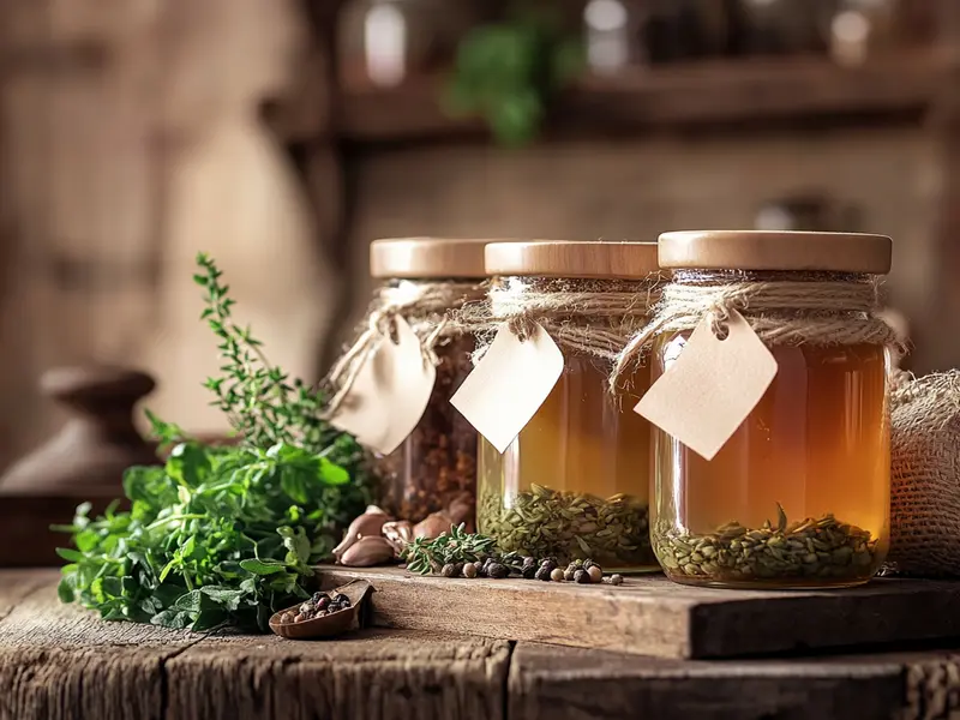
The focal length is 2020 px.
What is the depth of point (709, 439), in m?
0.77
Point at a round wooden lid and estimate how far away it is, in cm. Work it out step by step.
Pixel: (777, 250)
Endpoints: (659, 245), (889, 252)
Apparent span = sqrt((889 - 659)**2 + (252 - 245)**2) = 230 px
Actual span ~ 8.9 cm
Depth = focal length * actual span / apparent span = 2020 * 8.9 / 230 = 78.2 cm
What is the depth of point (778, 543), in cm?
77.2
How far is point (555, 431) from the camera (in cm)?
83.0
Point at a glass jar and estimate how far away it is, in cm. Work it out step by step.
Pixel: (795, 426)
Endpoints: (771, 585), (797, 234)
Apparent span = sqrt((797 - 771)**2 + (585 - 234)**2) = 352 px
Actual span ~ 13.6 cm
Depth = focal length * actual span / apparent span = 2020 * 13.6 / 352 = 78.0 cm
